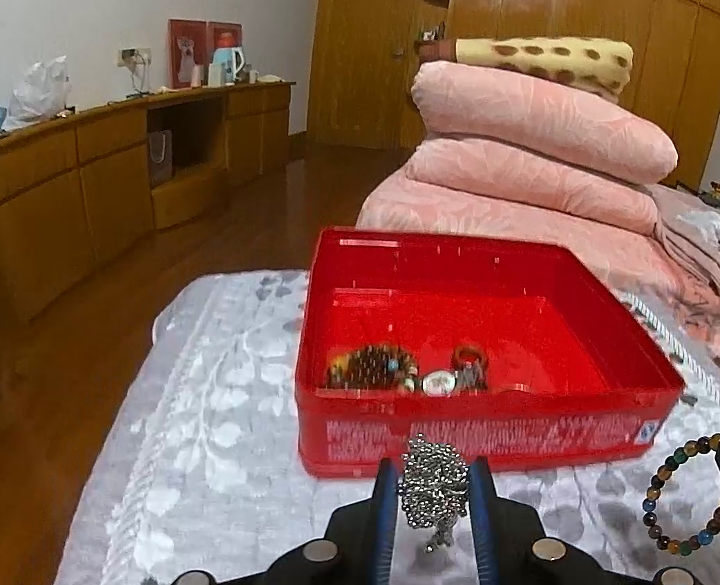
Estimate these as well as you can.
Which is nearer in depth, point (x=342, y=117) or point (x=287, y=446)?
point (x=287, y=446)
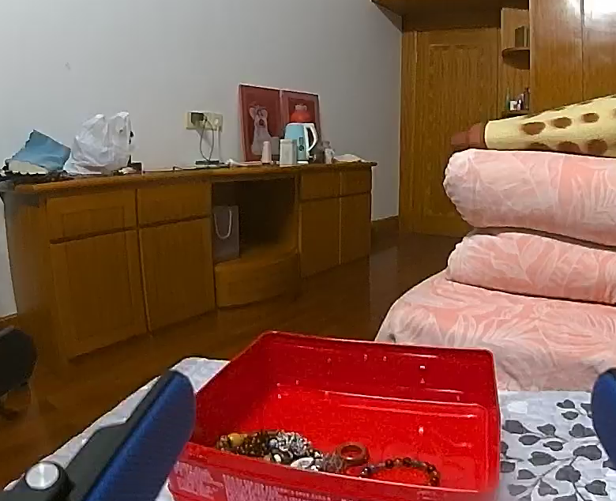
Which is nearer in depth, point (x=483, y=21) or point (x=161, y=332)?
point (x=161, y=332)
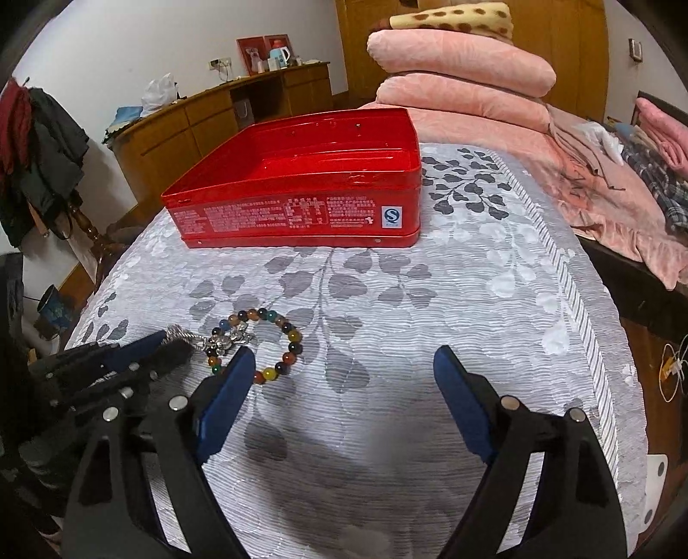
Which is nearer in depth, point (x=280, y=354) or point (x=348, y=422)?
point (x=348, y=422)
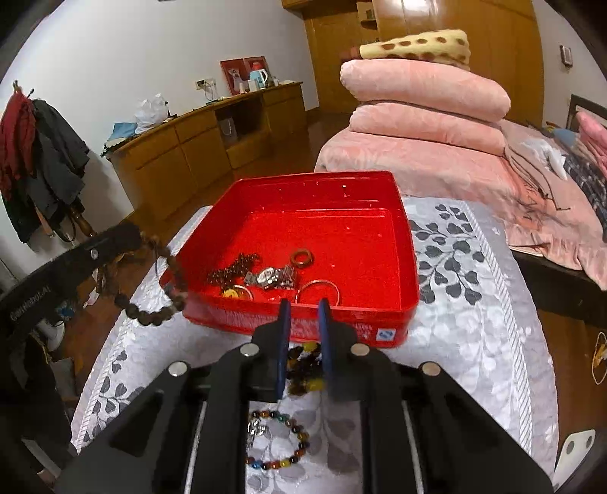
Which is nearer in depth, point (x=449, y=270) or point (x=329, y=351)?
point (x=329, y=351)
